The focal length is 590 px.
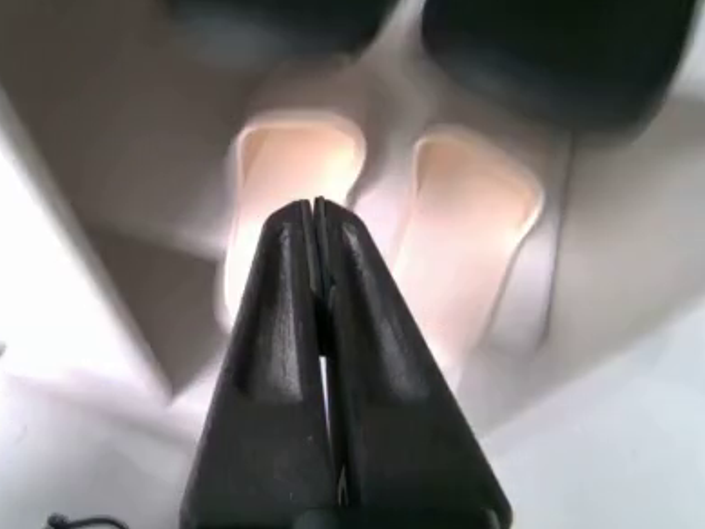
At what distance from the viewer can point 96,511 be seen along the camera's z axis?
0.577m

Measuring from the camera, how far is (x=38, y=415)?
0.607 meters

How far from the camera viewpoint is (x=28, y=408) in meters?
0.609

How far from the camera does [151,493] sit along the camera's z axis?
0.584 meters

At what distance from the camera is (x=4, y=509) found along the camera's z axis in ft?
1.876
